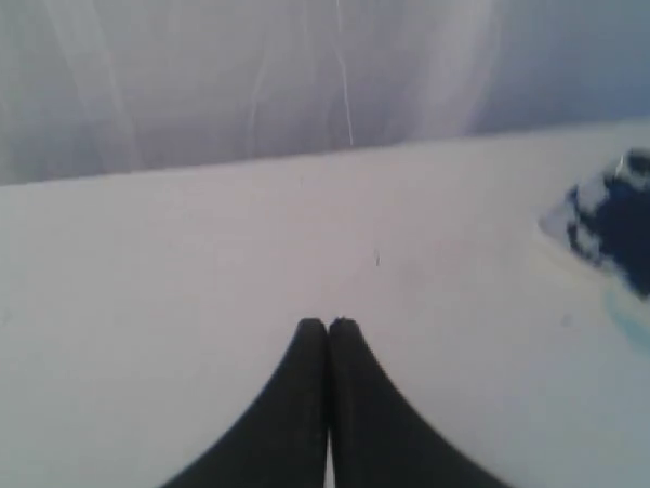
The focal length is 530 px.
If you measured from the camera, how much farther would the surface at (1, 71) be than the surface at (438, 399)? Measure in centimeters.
about 32.2cm
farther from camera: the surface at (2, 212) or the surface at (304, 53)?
the surface at (304, 53)
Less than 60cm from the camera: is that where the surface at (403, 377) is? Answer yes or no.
yes
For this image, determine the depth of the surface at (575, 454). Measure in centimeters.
about 32.2cm
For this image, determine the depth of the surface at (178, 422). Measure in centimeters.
about 35.1cm
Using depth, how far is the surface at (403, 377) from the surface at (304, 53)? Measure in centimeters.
about 50.0cm
